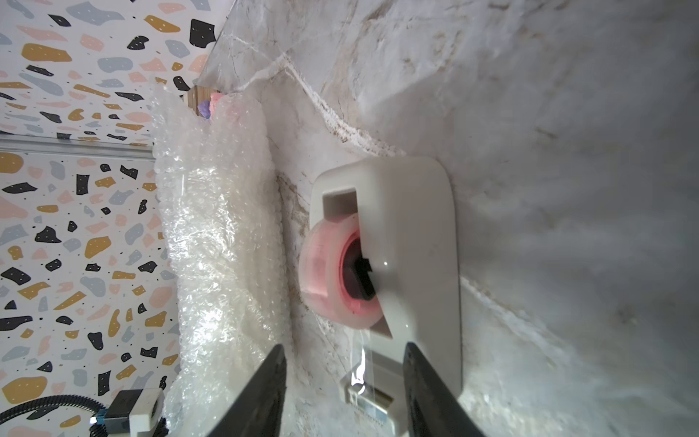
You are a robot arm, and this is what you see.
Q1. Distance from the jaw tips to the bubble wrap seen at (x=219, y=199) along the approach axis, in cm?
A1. about 10.3 cm

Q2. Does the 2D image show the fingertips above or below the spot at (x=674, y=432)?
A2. above

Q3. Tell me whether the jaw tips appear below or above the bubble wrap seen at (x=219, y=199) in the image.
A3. below

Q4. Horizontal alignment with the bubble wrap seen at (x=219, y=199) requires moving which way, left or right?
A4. left

